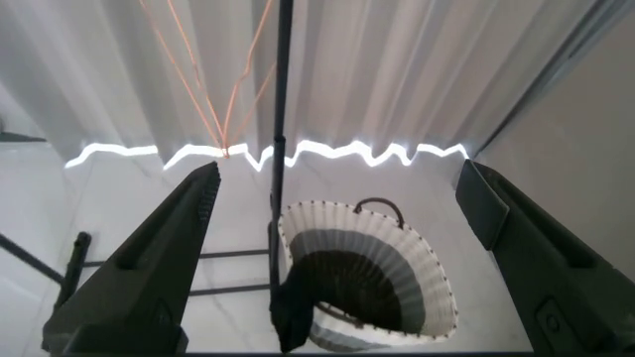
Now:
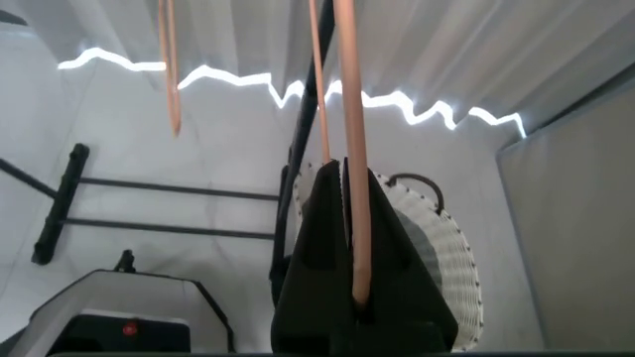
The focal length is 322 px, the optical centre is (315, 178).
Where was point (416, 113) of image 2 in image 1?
[374, 156]
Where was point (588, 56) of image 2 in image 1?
[494, 90]
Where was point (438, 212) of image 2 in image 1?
[400, 227]
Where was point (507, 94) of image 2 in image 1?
[444, 128]
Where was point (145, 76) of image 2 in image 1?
[135, 165]
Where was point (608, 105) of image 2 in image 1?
[520, 123]
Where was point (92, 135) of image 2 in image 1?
[93, 223]
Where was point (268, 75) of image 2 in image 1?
[244, 145]
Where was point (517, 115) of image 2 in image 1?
[460, 145]
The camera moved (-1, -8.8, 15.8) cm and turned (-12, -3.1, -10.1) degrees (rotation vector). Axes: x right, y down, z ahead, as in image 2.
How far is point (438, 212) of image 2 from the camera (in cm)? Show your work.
Same point in image 1: (400, 227)
Lens distortion: small
Without the rotation = (400, 227) rotated by (12, 3.1, 10.1) degrees = (413, 175)
Shift in y = 175 − 212 = -37 px
Pixels from centre = 175 − 178 = -3 px
Depth = (focal length × move down − pixels from centre × move ahead) ÷ shift = (322 × (-8.8) − (-3) × 15.8) ÷ (-37) = (-2833.6 − (-47.4)) ÷ (-37) = -2786.2 ÷ (-37) = 75.3 cm
